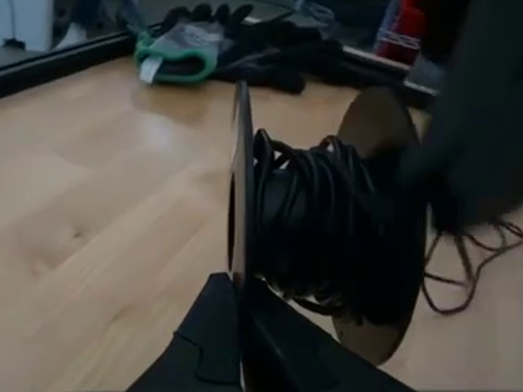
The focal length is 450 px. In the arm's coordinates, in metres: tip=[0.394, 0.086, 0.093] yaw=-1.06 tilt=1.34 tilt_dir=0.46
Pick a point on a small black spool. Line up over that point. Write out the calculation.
Small black spool: pixel (400, 269)
Going straight down, the gripper lands at: (242, 301)
Offset right in the picture ≈ 0.035 m
Offset up in the picture ≈ 0.002 m
Picture right, in the arm's axes = (cos(yaw), sin(yaw)) = (cos(-1.06), sin(-1.06)) = (0.489, -0.872)
Picture up, in the arm's axes = (-sin(yaw), cos(yaw)) = (0.872, 0.489)
Move = offset right · picture right + offset up · picture up = 0.035 · (0.489, -0.872) + 0.002 · (0.872, 0.489) = (0.019, -0.030) m
New position = tip + move = (0.394, 0.086) + (0.019, -0.030) = (0.413, 0.056) m
Length of the move = √(0.019² + (-0.030)²) = 0.036 m
Already lined up (within 0.02 m)? 0.036 ≥ 0.02, so no
